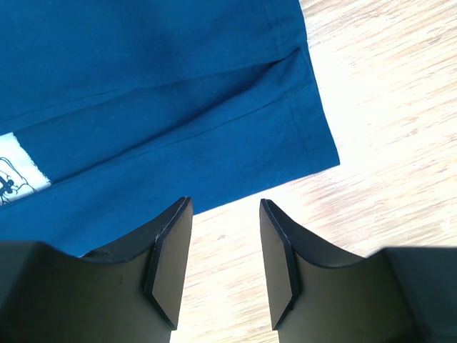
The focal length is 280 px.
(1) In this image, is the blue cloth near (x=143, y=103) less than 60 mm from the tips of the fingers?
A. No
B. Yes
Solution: A
